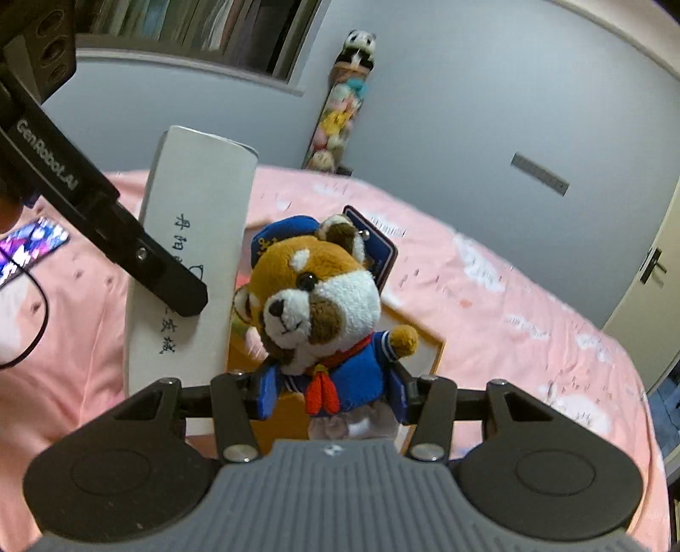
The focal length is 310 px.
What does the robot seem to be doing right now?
Gripping a stuffed animal
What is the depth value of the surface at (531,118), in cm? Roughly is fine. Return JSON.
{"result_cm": 161}
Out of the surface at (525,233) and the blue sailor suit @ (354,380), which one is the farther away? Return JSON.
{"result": "surface at (525,233)"}
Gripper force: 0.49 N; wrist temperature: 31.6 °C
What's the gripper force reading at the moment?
0.49 N
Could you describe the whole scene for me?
A gripper holds a brown and white plush animal in a blue sailor outfit above a bed with pink patterned bedding. A white box with handwriting on it stands to the left, near another robot part and a lit phone. Behind the bed are a pale wall, a window, a tall clear container of plush toys topped with a panda, and a door on the right.
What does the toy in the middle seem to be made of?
It seems to be made of soft, fuzzy plush fabric.
